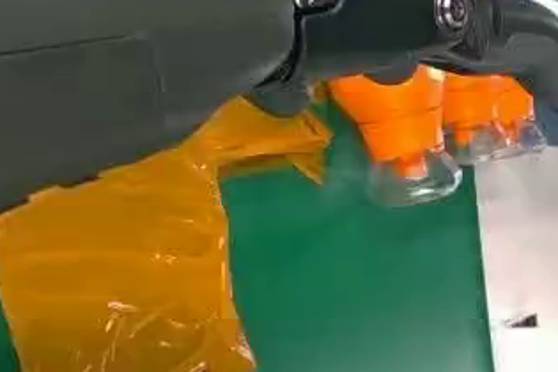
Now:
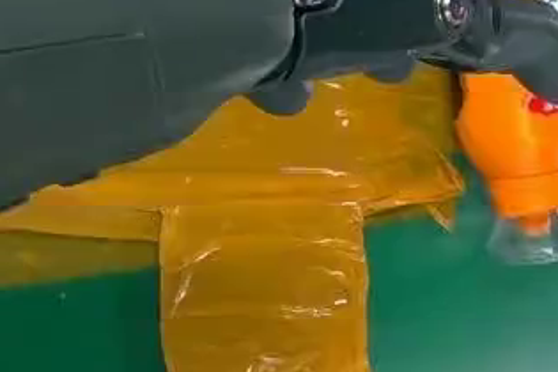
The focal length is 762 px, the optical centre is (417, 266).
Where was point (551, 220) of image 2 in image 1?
[424, 161]
